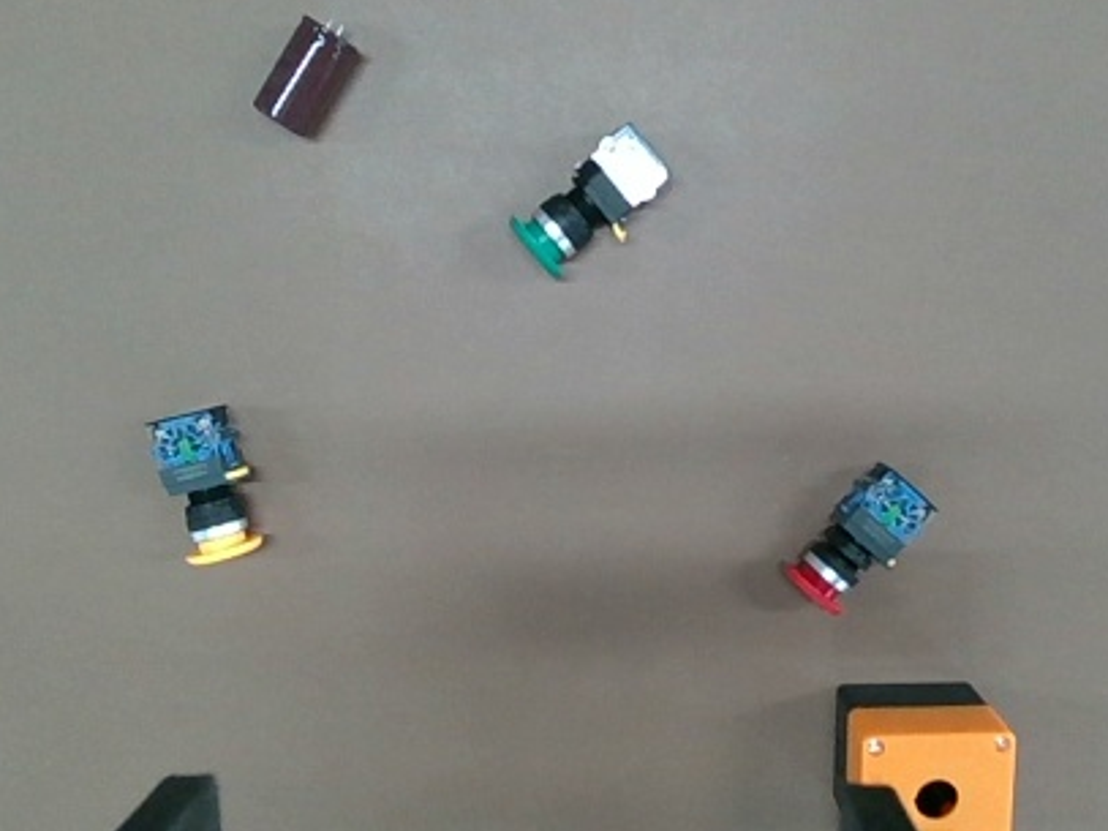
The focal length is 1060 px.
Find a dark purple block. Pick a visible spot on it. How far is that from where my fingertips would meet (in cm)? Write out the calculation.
Where the fingertips would meet: at (539, 805), depth ≈ 16.4 cm
Dark purple block: at (308, 77), depth ≈ 50.5 cm
Forward = object depth - fingertip depth = 50.5 - 16.4 = 34.1 cm
Right of the fingertips ≈ -13.3 cm
Down from the fingertips ≈ -22.5 cm
Distance = √(forward² + right² + down²) = √(34.1² + (-13.3)² + (-22.5)²) = 43.0 cm
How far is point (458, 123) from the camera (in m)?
0.532
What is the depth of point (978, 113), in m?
0.530
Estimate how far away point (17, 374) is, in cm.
55.4
